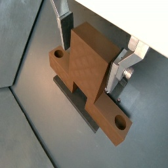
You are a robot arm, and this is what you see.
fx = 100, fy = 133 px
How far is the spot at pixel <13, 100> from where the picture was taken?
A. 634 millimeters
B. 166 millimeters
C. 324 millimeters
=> C
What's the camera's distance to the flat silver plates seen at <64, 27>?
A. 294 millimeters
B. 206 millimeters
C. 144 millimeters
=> C
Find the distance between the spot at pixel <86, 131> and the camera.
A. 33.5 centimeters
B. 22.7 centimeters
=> B
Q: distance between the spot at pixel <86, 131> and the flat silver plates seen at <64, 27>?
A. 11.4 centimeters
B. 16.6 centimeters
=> B
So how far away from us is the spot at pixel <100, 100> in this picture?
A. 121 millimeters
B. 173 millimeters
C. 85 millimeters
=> B
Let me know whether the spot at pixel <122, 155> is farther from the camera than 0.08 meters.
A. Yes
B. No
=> A
